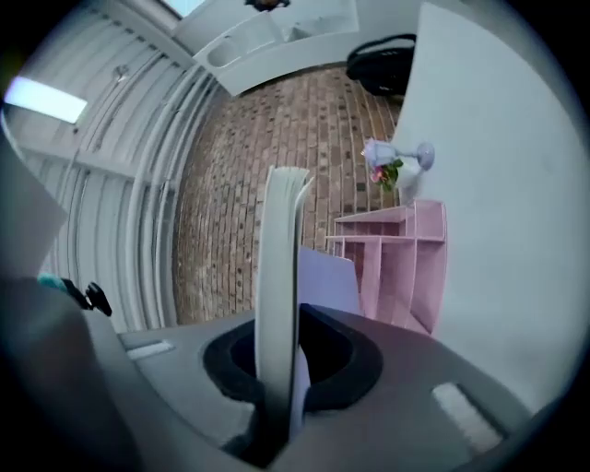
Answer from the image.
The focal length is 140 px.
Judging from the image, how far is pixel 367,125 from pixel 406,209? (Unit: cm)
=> 60.1
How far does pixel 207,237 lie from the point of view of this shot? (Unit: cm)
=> 91.9
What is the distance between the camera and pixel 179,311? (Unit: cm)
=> 106.8
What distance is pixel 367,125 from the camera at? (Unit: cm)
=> 58.1
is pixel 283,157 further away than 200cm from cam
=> nope
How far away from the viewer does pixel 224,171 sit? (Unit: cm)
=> 91.6
